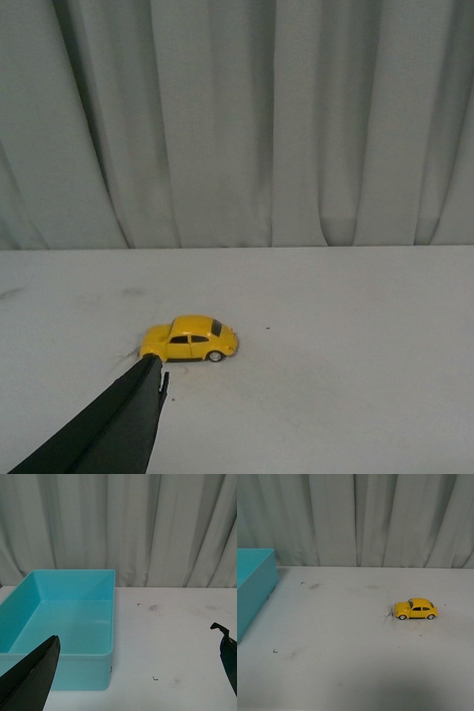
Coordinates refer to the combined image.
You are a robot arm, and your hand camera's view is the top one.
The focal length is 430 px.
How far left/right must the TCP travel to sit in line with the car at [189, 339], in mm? left: 96
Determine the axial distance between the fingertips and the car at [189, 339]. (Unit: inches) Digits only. 9.2
